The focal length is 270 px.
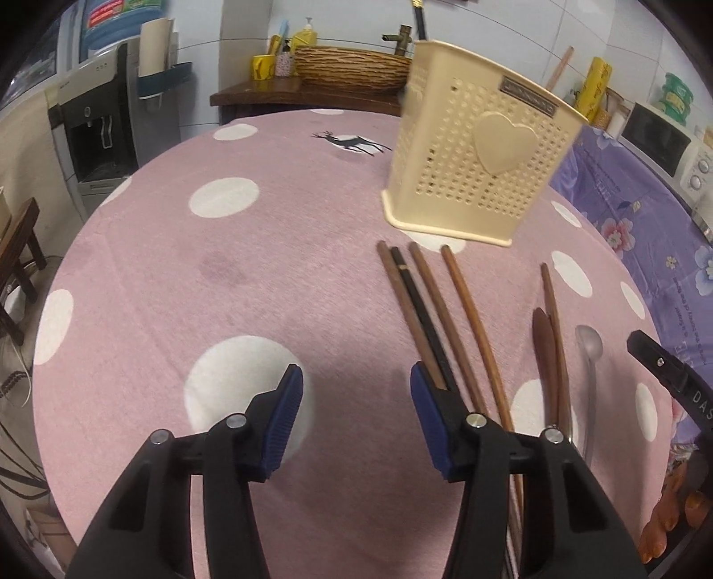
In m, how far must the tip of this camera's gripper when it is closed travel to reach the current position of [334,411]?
0.02

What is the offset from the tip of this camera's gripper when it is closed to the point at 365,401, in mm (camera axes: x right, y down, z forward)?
(5, 17, 0)

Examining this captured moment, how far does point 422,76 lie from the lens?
0.441 ft

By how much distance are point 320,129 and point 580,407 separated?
0.46m

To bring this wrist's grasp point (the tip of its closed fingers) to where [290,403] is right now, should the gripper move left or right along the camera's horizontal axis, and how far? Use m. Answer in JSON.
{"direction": "left", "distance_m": 0.025}

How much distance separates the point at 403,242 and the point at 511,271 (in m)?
0.10

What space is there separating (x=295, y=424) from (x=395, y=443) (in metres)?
0.05

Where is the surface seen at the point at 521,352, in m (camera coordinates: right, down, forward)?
(0.115, 0.037, 0.164)

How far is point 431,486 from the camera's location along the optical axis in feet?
0.35

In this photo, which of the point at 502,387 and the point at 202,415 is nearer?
the point at 202,415

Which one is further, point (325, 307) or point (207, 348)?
point (325, 307)

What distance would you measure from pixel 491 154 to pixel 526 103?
0.05m

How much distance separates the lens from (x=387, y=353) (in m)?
0.15

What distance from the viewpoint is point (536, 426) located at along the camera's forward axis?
0.429 feet

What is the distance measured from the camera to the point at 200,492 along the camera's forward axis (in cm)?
8.8

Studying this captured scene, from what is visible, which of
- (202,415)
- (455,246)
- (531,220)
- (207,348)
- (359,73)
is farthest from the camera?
(359,73)

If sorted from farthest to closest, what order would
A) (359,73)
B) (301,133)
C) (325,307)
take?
(359,73) > (301,133) > (325,307)

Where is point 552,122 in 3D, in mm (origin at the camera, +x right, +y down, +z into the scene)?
(150, -135, 134)

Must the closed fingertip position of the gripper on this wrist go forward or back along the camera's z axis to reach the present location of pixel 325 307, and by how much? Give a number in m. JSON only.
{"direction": "forward", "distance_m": 0.032}

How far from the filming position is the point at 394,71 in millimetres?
557

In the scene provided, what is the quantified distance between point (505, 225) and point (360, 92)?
652 millimetres

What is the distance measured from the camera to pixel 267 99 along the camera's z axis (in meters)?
0.57

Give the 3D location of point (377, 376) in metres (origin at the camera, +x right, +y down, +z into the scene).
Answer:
(0.011, 0.041, 0.141)

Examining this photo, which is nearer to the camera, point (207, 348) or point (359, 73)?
point (207, 348)

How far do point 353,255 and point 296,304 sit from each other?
0.06m

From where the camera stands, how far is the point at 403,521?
0.310ft

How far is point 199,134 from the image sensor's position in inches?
26.97
